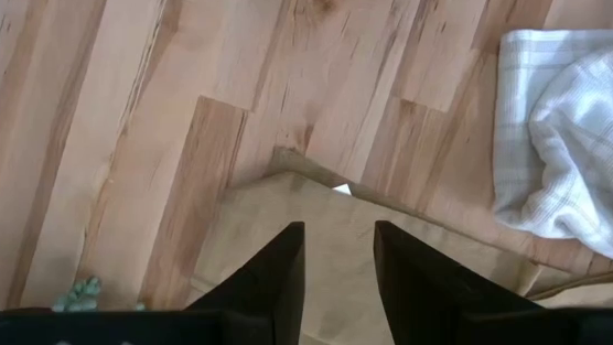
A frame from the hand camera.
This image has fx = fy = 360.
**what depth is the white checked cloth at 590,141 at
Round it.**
Approximately 22 cm

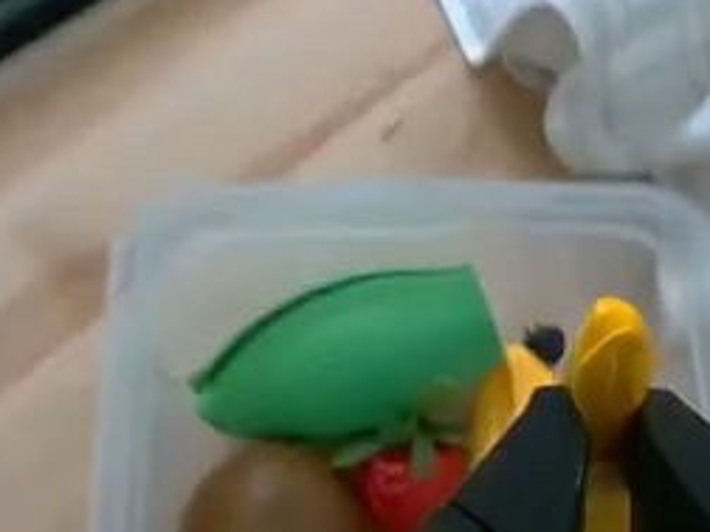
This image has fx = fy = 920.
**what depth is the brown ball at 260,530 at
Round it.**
Approximately 25 cm

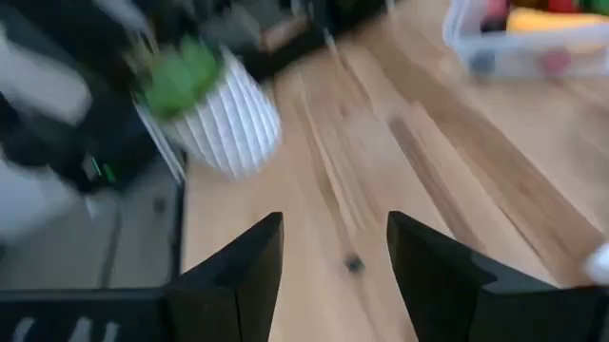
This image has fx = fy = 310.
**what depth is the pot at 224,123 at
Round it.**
Approximately 37 cm

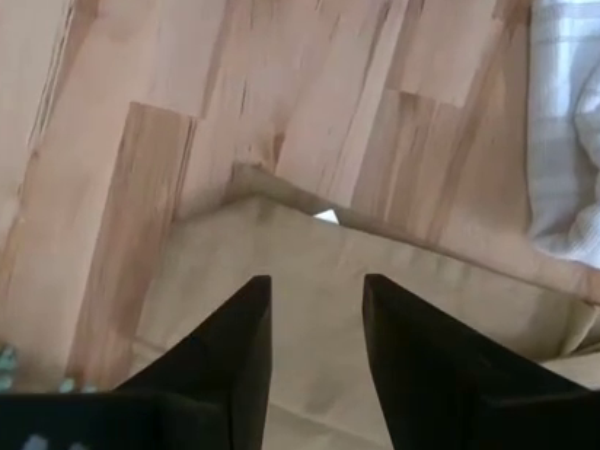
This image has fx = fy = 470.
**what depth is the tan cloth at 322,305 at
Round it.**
Approximately 25 cm

